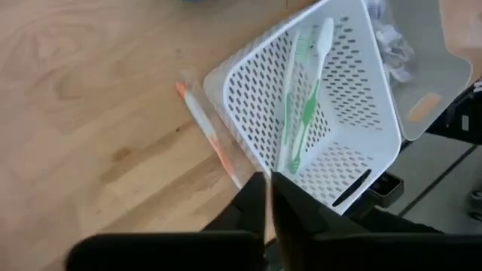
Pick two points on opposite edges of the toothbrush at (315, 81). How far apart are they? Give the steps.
Actual span ≈ 18.1 cm
Edges: (294, 173), (330, 17)
Apparent span = √((330 - 294)² + (173 - 17)²) = 160 px
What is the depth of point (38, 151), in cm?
19.6
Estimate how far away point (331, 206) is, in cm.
27.3
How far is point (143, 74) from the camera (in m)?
0.213
